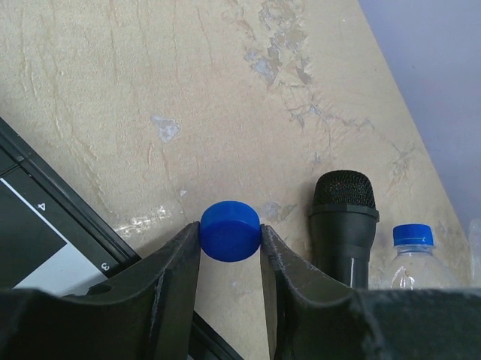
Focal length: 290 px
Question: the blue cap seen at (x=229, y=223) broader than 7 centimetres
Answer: No

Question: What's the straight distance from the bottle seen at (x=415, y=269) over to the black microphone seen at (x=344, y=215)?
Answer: 10.2 centimetres

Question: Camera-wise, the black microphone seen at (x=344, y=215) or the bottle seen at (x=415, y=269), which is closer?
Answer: The black microphone

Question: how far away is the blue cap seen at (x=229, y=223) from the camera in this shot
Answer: 13.2 centimetres

